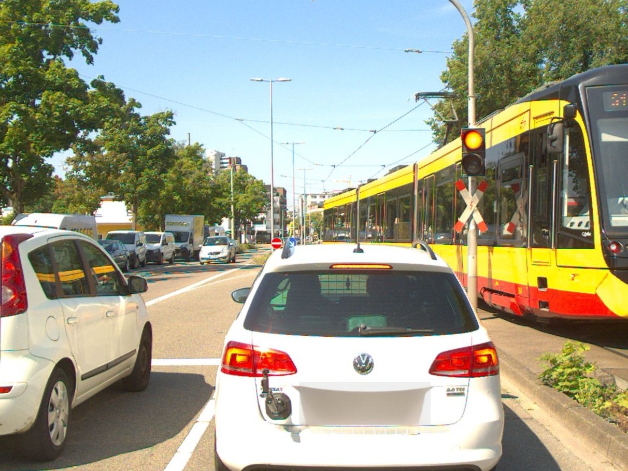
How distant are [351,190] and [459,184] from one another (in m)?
21.8

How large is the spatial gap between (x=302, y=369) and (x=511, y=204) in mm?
8741

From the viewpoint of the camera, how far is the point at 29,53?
34624 millimetres

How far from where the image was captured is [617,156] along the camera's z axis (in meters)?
12.4

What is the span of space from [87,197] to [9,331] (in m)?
40.3

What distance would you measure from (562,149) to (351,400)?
7907mm

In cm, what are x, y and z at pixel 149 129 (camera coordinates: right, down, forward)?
(-1106, -678, 5681)

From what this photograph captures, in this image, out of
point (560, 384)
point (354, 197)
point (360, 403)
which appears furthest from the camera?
point (354, 197)

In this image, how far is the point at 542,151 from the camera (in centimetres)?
1085

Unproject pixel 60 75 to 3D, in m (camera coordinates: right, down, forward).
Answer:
(-9.64, -5.80, 32.29)

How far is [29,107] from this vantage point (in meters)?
36.9

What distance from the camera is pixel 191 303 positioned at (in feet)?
62.5

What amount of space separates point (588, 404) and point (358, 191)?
27034mm

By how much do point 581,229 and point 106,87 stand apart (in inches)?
1118

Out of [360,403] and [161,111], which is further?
[161,111]

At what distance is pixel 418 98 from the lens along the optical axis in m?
25.7

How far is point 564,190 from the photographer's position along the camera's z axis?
11166 millimetres

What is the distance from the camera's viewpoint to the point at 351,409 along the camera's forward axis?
4337mm

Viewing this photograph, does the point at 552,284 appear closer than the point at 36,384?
No

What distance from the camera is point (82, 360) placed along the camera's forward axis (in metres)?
6.15

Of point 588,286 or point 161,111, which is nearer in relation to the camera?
point 588,286

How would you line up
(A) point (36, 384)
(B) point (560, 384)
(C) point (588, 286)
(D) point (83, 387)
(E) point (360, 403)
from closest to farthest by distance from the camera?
1. (E) point (360, 403)
2. (A) point (36, 384)
3. (D) point (83, 387)
4. (B) point (560, 384)
5. (C) point (588, 286)

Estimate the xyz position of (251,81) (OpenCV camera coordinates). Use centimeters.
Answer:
(-362, -858, 4887)
